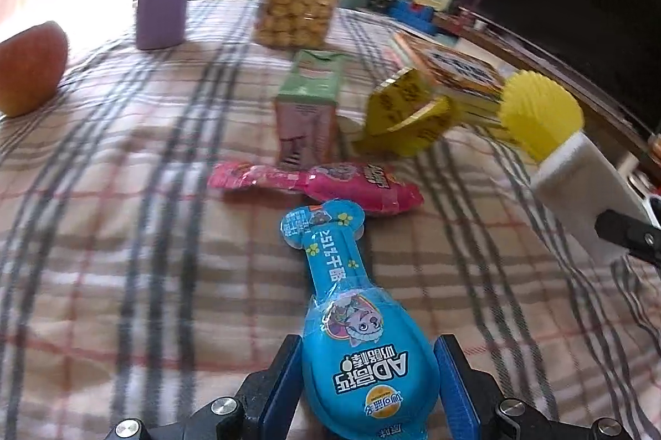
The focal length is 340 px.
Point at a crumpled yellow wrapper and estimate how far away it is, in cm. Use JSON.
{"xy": [406, 114], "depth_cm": 18.9}
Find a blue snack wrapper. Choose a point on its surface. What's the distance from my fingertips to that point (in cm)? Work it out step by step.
Where the fingertips would meet: pixel (366, 346), depth ≈ 13.1 cm
Blue snack wrapper: pixel (362, 363), depth ≈ 10.3 cm
Forward = object depth - fingertip depth = 10.3 - 13.1 = -2.8 cm
Right of the fingertips ≈ -0.1 cm
Down from the fingertips ≈ -0.1 cm
Straight-line distance = √(forward² + right² + down²) = √((-2.8)² + (-0.1)² + (-0.1)²) = 2.8 cm
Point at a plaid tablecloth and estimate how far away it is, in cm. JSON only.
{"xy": [107, 280], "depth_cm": 10.9}
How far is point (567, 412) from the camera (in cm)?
13.4
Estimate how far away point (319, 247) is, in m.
0.135
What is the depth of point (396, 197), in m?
0.169
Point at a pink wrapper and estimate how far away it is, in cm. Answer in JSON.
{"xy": [323, 181], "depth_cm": 15.8}
